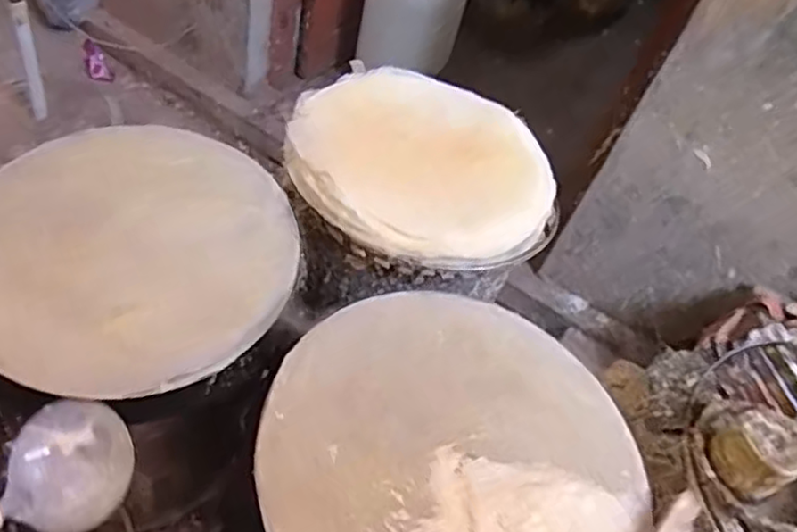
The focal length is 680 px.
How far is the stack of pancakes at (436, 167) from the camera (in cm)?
100.1
